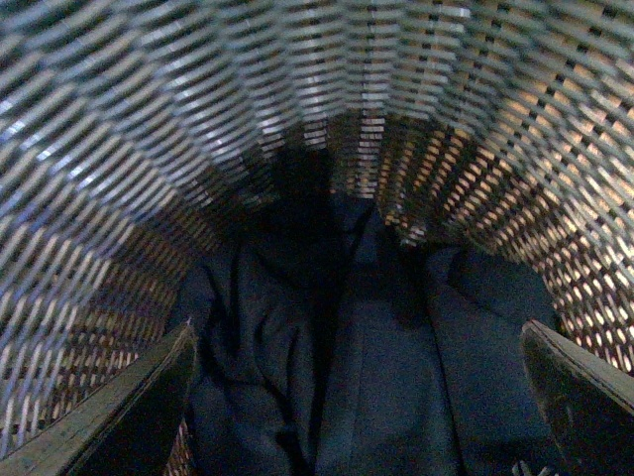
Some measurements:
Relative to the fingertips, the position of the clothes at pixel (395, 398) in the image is lower.
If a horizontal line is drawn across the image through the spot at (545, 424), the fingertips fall above it.
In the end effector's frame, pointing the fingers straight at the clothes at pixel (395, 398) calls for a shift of 42 mm right and 142 mm down.
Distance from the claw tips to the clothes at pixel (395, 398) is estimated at 174 mm.
